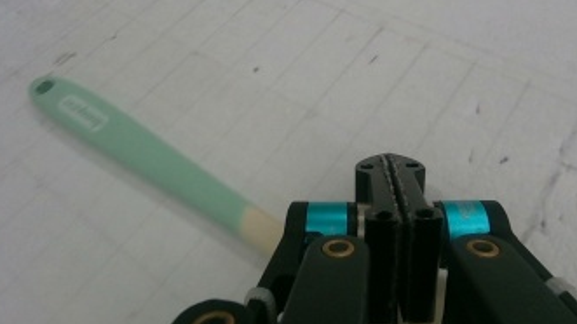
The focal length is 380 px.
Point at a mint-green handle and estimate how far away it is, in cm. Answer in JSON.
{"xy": [68, 101], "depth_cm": 14.4}
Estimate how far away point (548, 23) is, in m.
0.145
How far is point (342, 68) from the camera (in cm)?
14.2
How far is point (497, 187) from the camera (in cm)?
11.4
